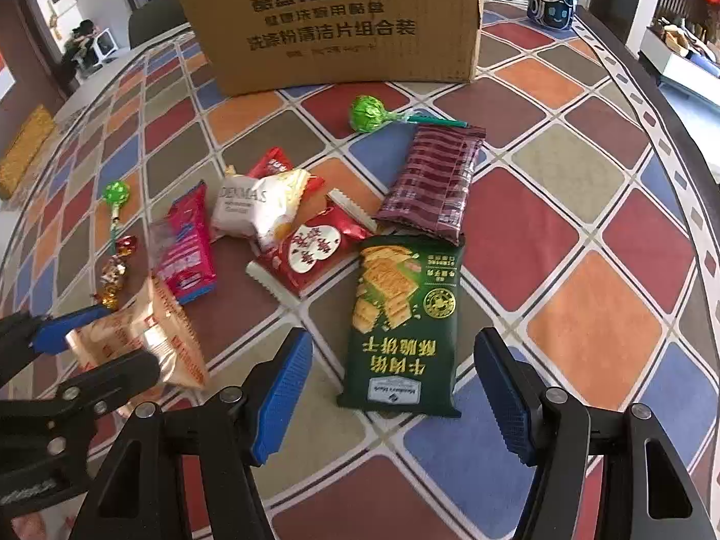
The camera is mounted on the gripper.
- I'd like to know the width of the green cracker packet near <401, 358>. [cm]
- 4.5 centimetres
- Distance from the maroon striped packet near <427, 198> to the green lollipop near <369, 115>, in cm?
- 7.1 centimetres
- what depth is the maroon striped packet near <427, 198> at
[cm]
- 16.3 centimetres
- Find the distance between the blue Pepsi can near <543, 0> and the green cracker packet near <401, 358>. [cm]
- 41.5 centimetres
- Who's farther from the camera here, the green lollipop near <369, 115> or the blue Pepsi can near <543, 0>?
- The blue Pepsi can
